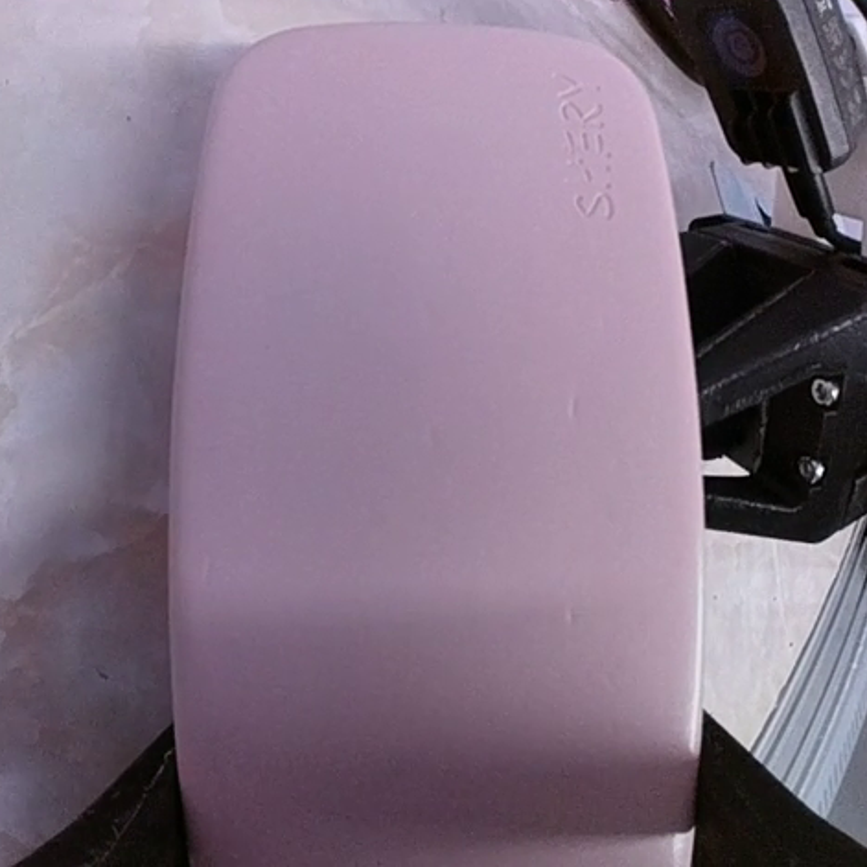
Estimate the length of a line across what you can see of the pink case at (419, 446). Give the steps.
Actual size ≈ 6.7 cm
Edges: (173, 446), (696, 446)
Apparent size = 696 − 173 = 523 px
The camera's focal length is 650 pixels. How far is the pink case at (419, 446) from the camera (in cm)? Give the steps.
Distance from the camera = focal length × actual size ÷ apparent size = 650 × 6.7 ÷ 523 = 8.3 cm
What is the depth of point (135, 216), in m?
0.105
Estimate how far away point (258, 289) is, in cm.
8.0
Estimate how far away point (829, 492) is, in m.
0.137
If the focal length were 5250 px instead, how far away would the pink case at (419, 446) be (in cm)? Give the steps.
Distance from the camera = focal length × actual size ÷ apparent size = 5250 × 6.7 ÷ 523 = 67.3 cm
